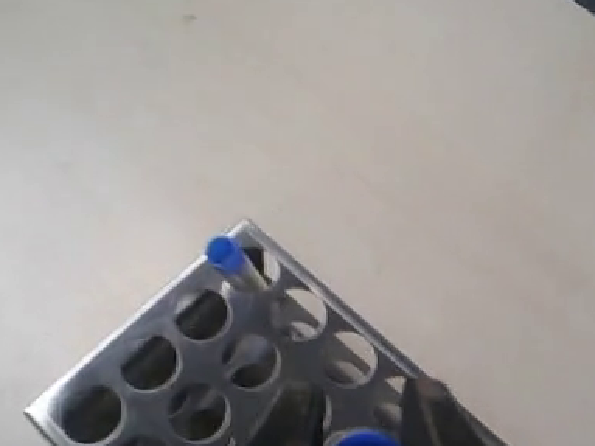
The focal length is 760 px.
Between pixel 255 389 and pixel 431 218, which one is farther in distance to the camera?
pixel 431 218

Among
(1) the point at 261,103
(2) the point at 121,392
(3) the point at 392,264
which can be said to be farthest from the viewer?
(1) the point at 261,103

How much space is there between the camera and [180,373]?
0.285 meters

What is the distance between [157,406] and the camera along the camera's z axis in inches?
11.05

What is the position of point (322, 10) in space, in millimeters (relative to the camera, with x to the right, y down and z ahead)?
(16, -135, 488)

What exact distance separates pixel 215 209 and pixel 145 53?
0.381ft

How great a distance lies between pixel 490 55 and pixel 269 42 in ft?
0.450

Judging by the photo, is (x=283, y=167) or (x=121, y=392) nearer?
(x=121, y=392)

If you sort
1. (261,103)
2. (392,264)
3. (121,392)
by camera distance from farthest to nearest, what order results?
(261,103), (392,264), (121,392)

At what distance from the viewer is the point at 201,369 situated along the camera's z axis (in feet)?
0.939

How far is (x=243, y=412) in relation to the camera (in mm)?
281

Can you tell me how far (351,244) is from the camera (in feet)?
1.341

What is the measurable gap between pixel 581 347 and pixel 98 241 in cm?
25.4

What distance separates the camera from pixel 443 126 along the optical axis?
0.445 m

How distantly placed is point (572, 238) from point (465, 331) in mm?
84

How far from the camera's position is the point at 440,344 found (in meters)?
0.382

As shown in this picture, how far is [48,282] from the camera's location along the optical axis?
398 millimetres

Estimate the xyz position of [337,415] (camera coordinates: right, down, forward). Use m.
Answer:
(0.015, 0.071, 0.282)

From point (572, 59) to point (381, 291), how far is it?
0.202 meters

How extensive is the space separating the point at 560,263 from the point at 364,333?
161 mm

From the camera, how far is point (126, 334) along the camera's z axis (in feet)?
0.959

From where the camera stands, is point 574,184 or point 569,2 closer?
point 574,184

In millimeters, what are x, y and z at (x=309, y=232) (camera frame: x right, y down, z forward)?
(7, 5, 412)
